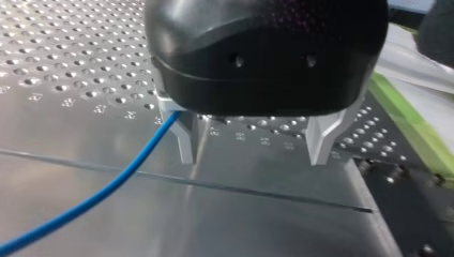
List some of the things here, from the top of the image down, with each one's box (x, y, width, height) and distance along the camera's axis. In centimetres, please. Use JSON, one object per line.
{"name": "green strip", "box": [369, 73, 85, 115], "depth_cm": 31.9}
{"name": "dark grey object", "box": [364, 163, 90, 94], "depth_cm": 22.8}

